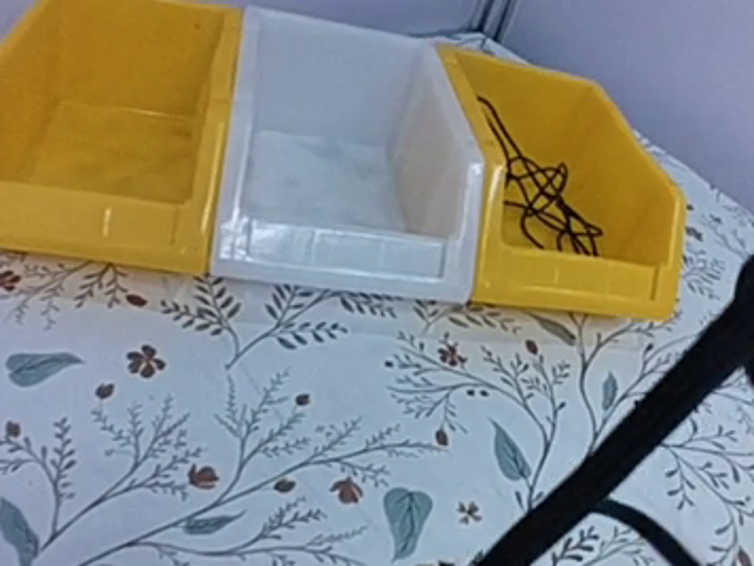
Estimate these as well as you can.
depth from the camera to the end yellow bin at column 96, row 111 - 400 mm.
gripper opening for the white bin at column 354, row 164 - 117 mm.
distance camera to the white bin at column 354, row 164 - 445 mm.
